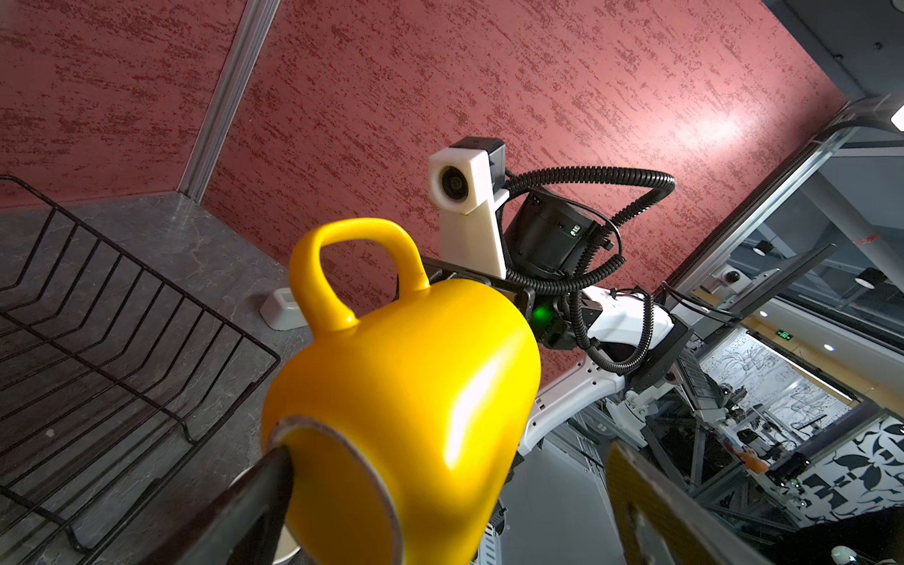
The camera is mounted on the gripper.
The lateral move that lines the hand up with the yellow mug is 0.5 inches left.
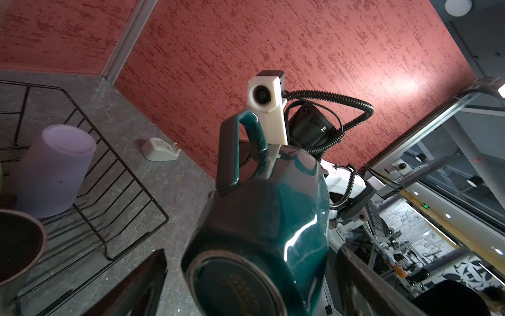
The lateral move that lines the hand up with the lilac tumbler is 11.6 inches left.
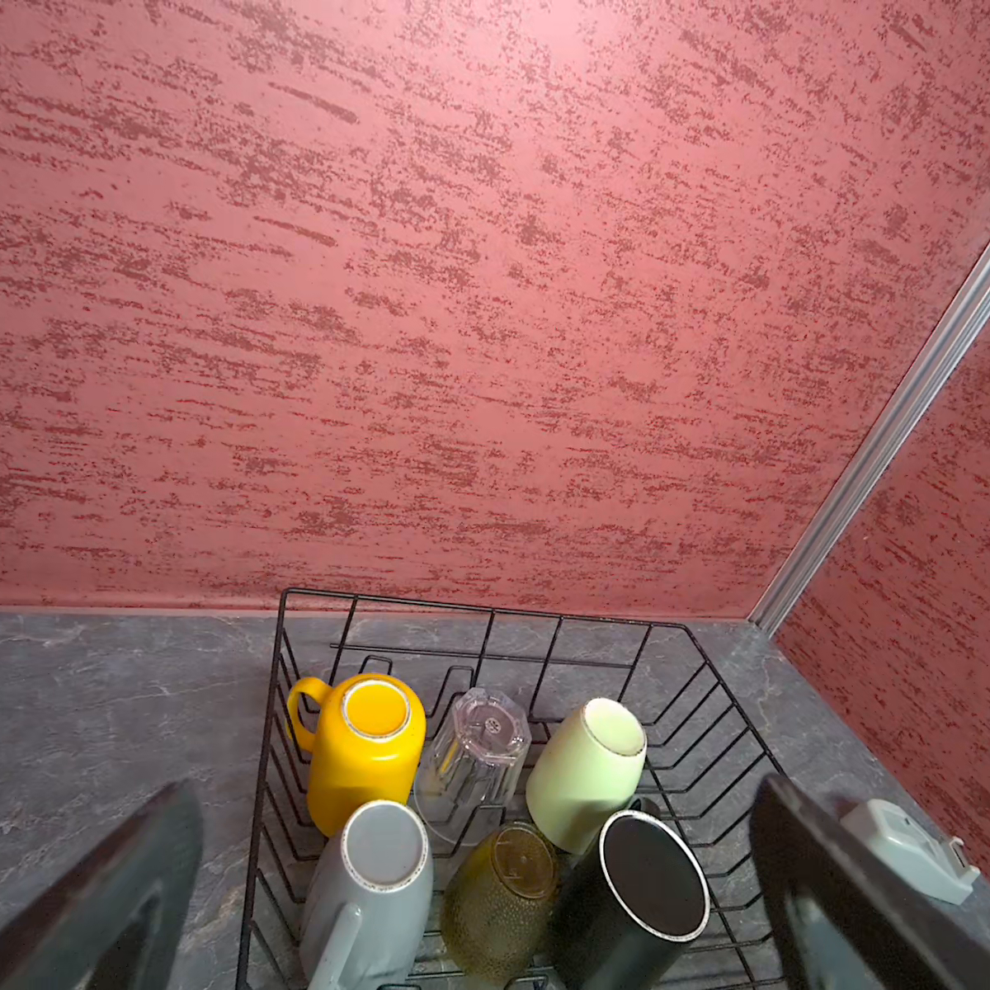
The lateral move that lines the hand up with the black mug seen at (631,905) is 3.9 inches right.
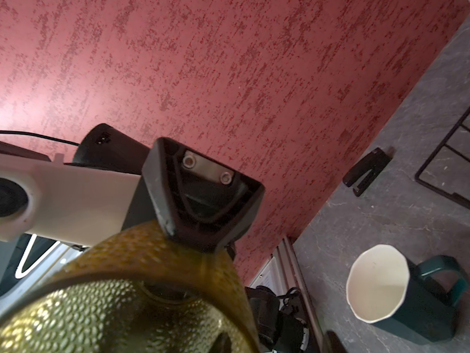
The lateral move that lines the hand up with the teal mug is 5.7 inches right.
